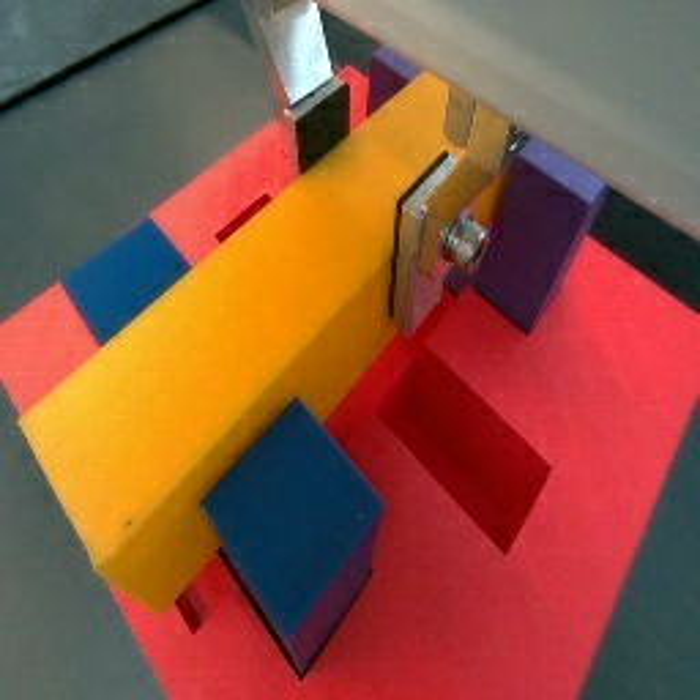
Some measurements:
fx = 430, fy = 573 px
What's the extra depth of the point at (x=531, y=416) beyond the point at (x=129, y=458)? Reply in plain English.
0.080 metres farther.
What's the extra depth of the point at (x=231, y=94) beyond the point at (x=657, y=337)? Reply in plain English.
0.165 metres farther.
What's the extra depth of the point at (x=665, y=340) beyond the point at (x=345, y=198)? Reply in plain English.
0.056 metres farther.
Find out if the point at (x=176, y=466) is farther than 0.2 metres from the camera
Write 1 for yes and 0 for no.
0
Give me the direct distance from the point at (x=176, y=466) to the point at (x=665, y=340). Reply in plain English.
approx 0.203 metres
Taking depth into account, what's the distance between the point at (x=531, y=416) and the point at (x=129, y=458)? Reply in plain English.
Just about 0.144 metres.
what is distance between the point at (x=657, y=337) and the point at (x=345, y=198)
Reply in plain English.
Looks like 0.152 metres.
